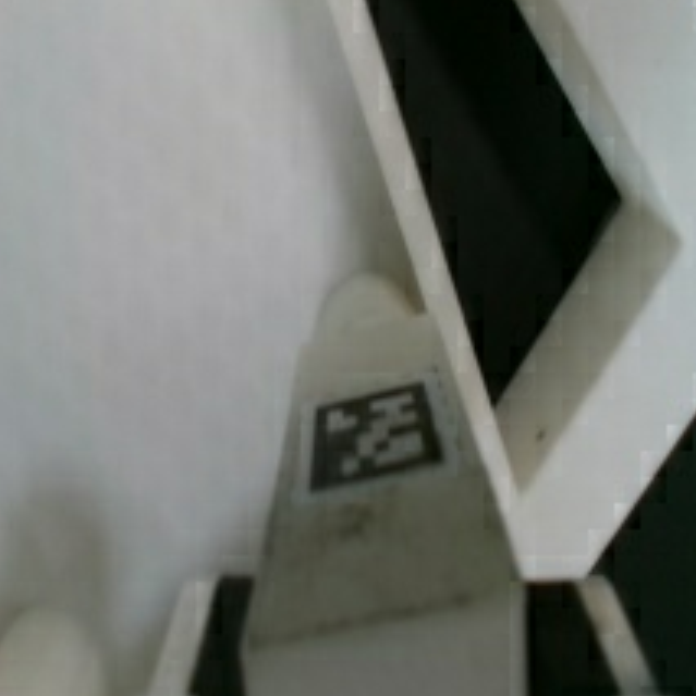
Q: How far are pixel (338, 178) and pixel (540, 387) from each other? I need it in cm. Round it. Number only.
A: 6
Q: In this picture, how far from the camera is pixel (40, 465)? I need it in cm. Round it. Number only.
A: 14
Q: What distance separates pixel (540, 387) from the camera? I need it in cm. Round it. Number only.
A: 13
